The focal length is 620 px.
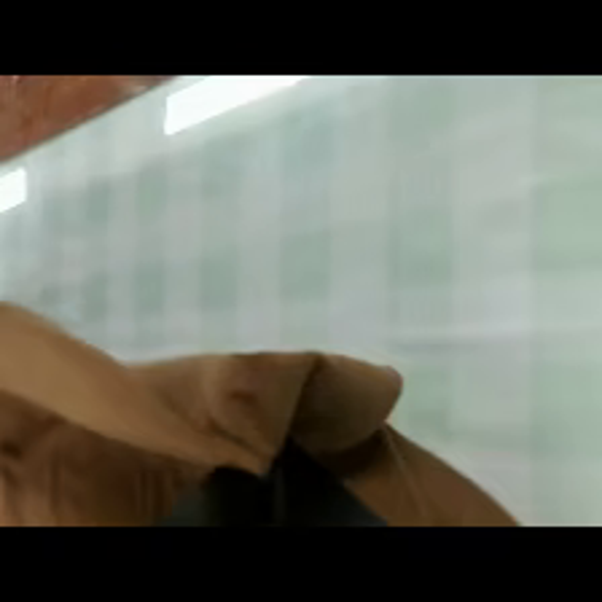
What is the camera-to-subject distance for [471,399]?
30.4 centimetres

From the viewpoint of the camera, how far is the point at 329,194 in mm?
376

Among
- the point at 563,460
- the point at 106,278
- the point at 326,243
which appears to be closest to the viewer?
the point at 563,460

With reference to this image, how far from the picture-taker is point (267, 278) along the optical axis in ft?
1.332

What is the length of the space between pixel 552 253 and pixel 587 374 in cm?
5.8

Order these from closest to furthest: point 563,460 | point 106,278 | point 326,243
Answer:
point 563,460 → point 326,243 → point 106,278

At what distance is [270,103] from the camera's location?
1.348 feet

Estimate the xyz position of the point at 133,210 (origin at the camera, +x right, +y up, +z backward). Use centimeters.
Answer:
(-10.6, 10.2, -50.8)

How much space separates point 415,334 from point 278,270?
0.358 ft

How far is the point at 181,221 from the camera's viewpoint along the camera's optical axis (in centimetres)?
46.7

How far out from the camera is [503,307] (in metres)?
0.297

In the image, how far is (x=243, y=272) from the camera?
0.421m

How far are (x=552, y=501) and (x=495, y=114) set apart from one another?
0.187 meters

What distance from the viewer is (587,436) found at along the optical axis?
0.267 metres

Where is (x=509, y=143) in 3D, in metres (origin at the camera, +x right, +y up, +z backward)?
(0.121, 0.093, -0.301)

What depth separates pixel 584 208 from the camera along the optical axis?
0.911 ft

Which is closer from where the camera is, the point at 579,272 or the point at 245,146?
the point at 579,272

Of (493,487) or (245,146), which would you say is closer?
(493,487)

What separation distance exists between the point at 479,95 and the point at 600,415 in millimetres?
166

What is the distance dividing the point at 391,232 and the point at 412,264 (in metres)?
0.024

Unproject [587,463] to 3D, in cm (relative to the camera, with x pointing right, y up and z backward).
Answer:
(14.0, -5.6, -26.7)

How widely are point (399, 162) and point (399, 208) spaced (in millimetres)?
26
